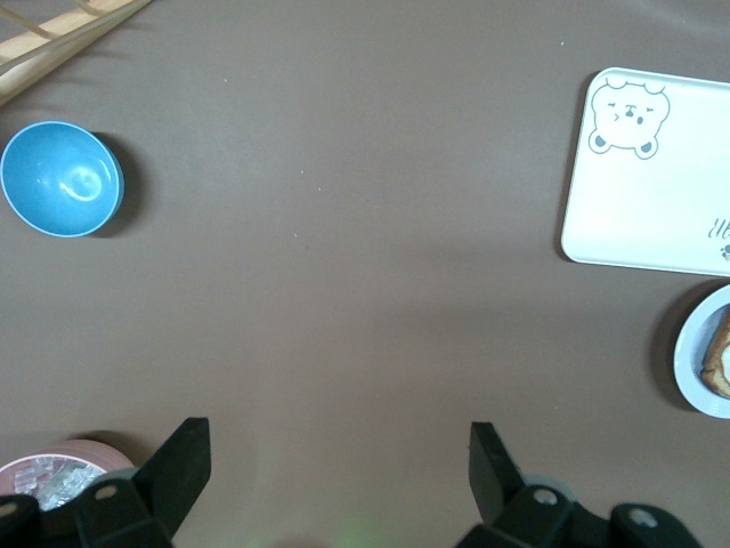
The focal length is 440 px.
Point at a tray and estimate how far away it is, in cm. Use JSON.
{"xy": [650, 185], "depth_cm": 63.4}
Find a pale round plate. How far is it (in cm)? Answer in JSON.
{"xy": [700, 325], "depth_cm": 65.3}
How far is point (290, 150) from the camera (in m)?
0.59
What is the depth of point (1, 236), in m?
0.57
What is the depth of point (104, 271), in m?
0.59
